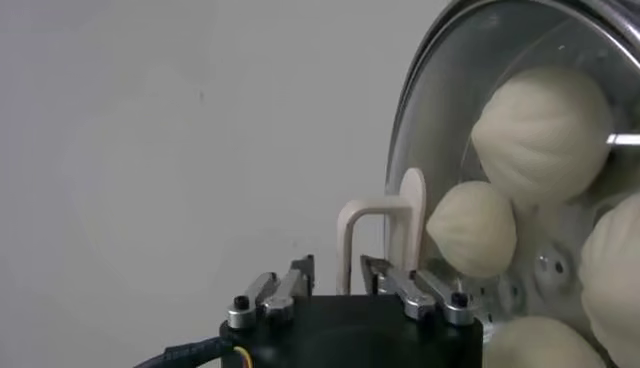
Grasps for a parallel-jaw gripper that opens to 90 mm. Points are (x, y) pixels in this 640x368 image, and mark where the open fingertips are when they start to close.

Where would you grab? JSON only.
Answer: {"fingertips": [[528, 211], [558, 52]]}

